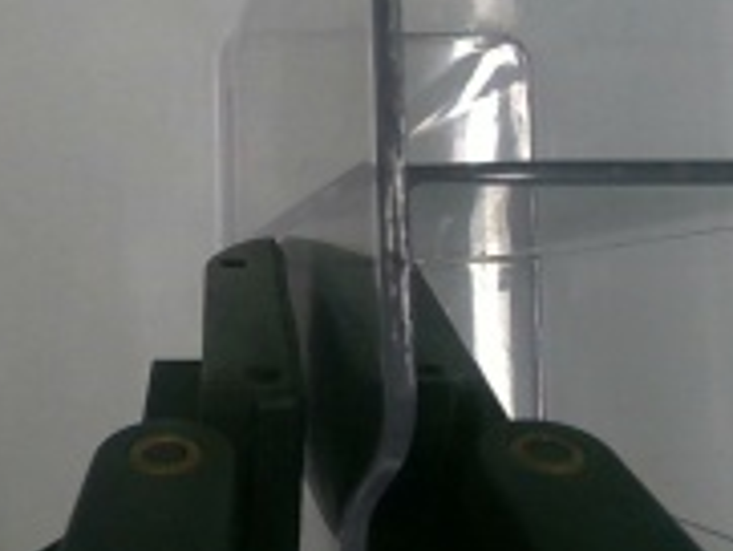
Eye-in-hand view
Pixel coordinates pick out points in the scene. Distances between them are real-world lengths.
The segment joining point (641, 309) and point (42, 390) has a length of 11.6 centimeters.
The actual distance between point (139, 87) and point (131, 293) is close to 3.8 centimeters.
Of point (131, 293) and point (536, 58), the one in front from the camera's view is point (131, 293).
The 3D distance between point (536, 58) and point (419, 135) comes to 2.9 centimeters.
